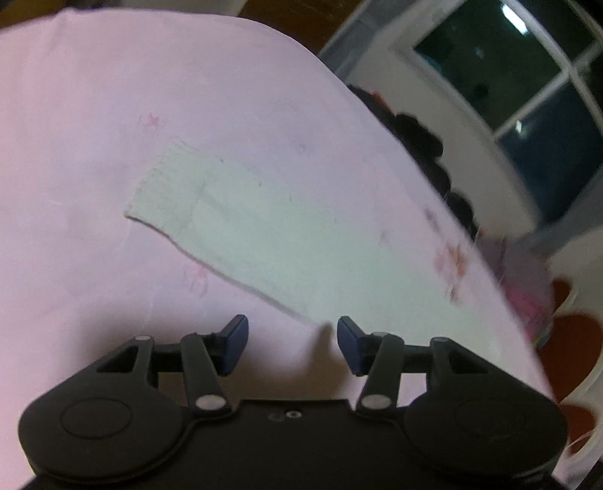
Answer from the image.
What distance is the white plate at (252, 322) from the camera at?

This photo doesn't show any white plate.

Taking depth into account, what's the distance between the spot at (97, 94) and the spot at (324, 157)?

8.1 inches.

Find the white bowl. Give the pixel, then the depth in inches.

I can't tell, because I don't see any white bowl.

